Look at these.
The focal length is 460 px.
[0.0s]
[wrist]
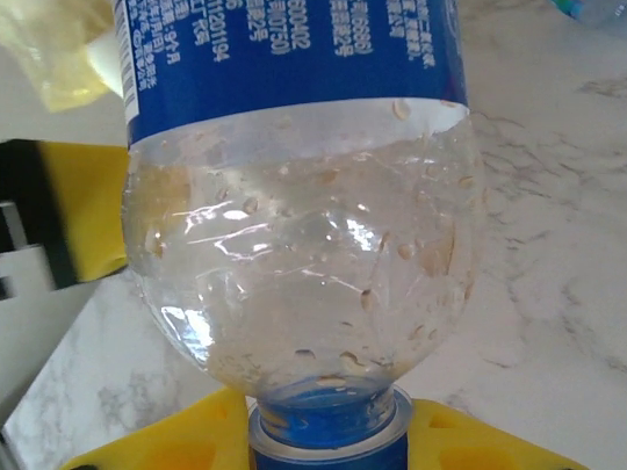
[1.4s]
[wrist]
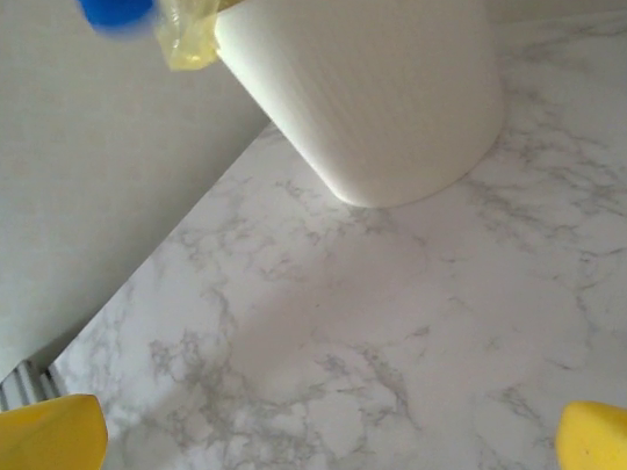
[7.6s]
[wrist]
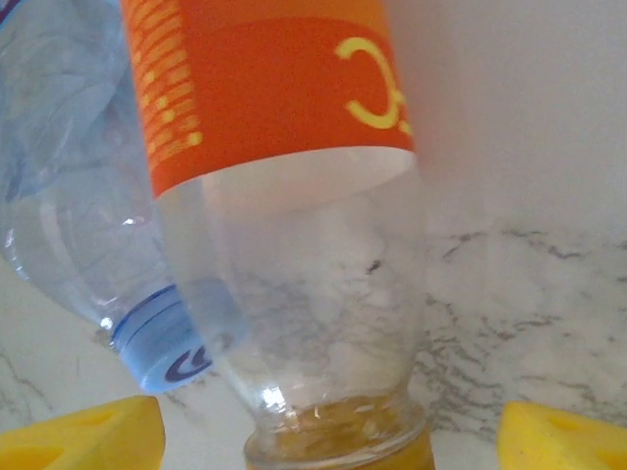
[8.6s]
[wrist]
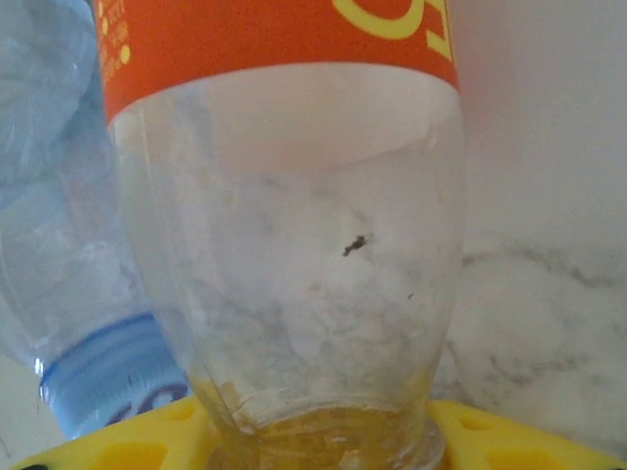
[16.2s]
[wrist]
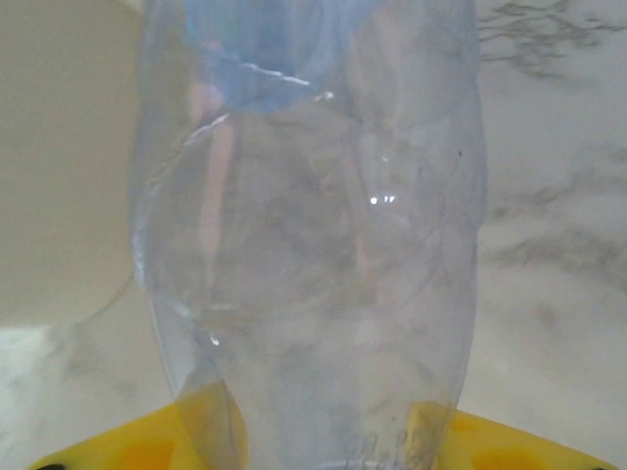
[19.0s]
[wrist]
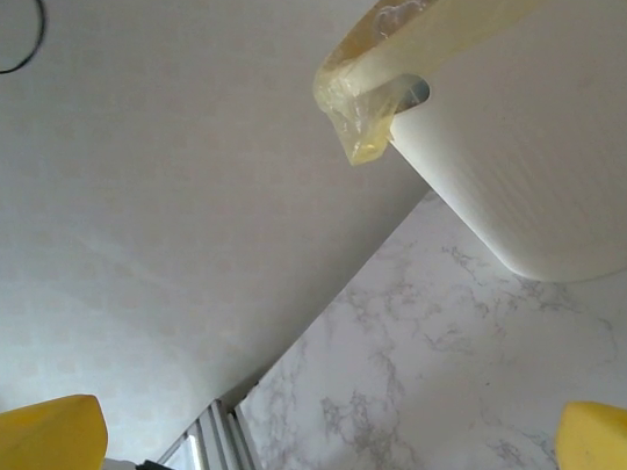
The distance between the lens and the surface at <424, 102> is 13 in.
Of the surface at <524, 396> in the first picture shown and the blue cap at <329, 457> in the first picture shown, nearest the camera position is the blue cap at <329, 457> in the first picture shown.
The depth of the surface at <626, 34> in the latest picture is 12 in.
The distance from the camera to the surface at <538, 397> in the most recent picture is 15 in.
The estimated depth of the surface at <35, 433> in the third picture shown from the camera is 3 in.
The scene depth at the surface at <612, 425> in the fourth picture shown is 3 in.
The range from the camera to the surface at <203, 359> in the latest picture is 30 in.
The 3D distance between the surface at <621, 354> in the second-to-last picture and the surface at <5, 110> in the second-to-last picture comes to 9 in.
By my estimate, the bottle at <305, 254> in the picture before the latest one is 7 in from the camera.
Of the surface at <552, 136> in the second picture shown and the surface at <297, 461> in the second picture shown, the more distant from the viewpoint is the surface at <552, 136> in the second picture shown.
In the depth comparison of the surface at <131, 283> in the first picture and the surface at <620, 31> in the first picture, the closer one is the surface at <620, 31> in the first picture.
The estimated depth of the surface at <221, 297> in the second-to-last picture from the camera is 7 in.
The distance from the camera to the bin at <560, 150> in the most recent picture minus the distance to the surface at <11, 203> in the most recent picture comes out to -11 in.
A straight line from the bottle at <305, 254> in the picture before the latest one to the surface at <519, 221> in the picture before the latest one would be 3 in long.
